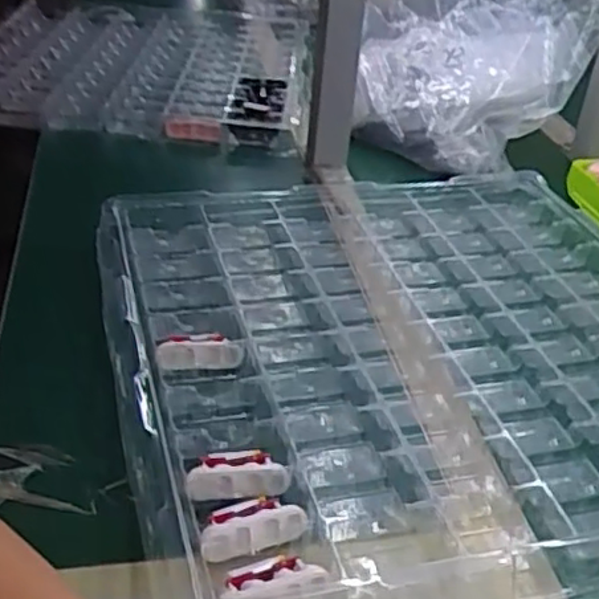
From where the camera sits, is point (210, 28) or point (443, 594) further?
point (210, 28)

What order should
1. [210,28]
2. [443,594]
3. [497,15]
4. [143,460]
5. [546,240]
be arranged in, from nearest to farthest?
[443,594] → [143,460] → [546,240] → [497,15] → [210,28]

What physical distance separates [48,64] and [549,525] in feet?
3.025

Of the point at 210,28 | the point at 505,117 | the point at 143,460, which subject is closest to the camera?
the point at 143,460

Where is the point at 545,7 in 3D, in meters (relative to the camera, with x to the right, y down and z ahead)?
(0.303, -0.359, 0.987)

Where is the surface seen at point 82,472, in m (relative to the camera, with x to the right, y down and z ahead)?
(-0.136, 0.109, 0.499)

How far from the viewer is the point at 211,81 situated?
1.116 meters

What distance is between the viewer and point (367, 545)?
0.469m

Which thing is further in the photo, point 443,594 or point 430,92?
point 430,92

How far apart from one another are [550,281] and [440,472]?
0.850ft

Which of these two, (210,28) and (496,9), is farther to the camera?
(210,28)

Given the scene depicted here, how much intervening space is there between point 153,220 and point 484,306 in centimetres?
30.1

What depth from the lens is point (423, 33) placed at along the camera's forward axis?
1000 millimetres

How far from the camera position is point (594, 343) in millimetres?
626

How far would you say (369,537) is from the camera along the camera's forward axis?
472 millimetres

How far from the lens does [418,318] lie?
62.2 cm

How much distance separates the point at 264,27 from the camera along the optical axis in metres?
1.303

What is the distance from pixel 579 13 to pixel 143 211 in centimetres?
57.4

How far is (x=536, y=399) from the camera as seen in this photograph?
58.5cm

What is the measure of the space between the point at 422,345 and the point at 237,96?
0.536 meters

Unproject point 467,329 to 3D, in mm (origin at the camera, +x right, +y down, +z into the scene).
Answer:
(137, 25, 652)

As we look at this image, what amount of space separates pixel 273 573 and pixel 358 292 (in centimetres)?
30.5

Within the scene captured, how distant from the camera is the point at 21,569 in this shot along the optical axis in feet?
1.280
